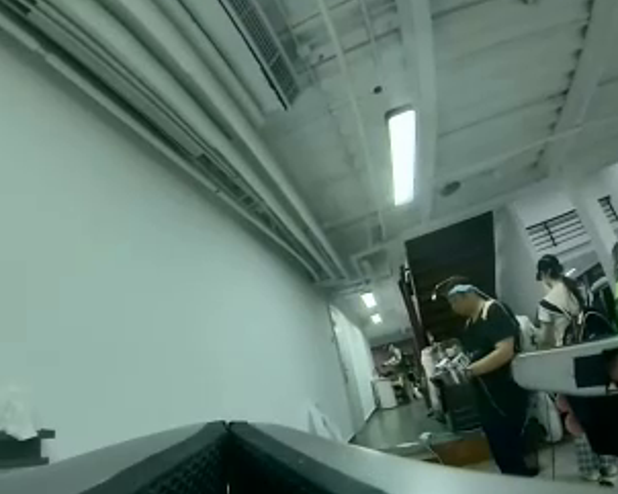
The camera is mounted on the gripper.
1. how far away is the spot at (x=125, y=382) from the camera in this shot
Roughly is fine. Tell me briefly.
Around 3 ft.
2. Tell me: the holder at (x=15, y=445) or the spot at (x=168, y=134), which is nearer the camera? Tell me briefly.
Looks like the holder at (x=15, y=445).
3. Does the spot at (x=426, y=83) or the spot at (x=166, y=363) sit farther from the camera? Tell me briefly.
Looks like the spot at (x=426, y=83).
